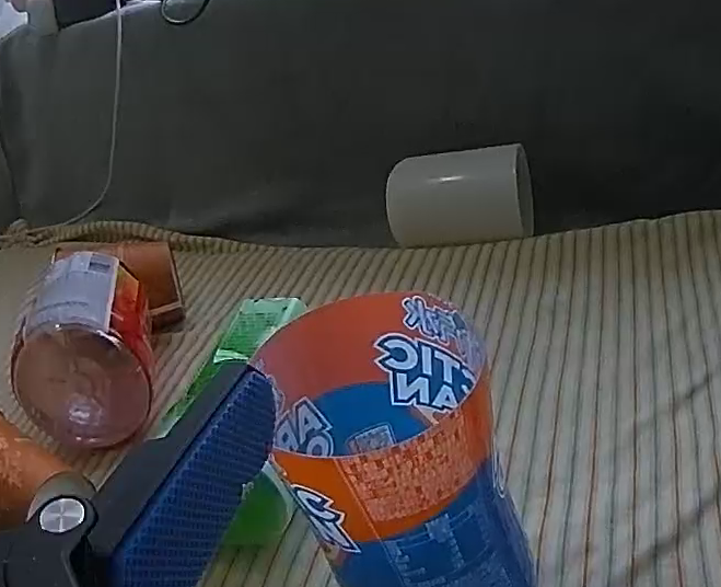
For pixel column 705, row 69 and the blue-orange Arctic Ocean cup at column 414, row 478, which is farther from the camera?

pixel column 705, row 69

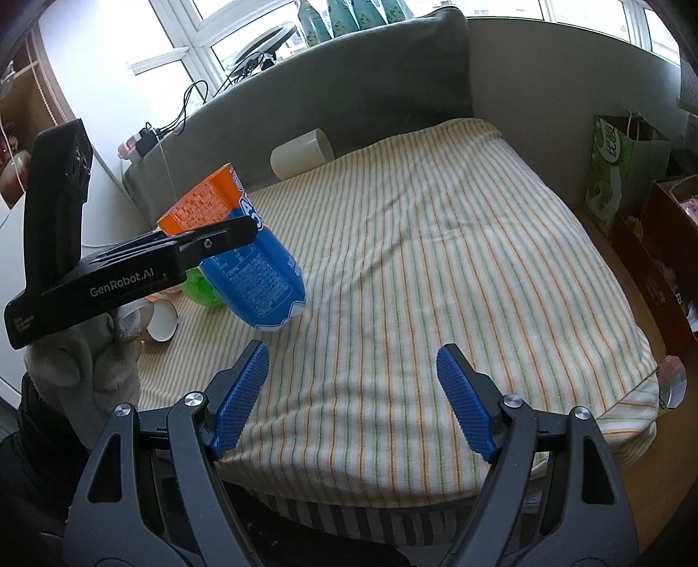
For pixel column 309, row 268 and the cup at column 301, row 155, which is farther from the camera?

the cup at column 301, row 155

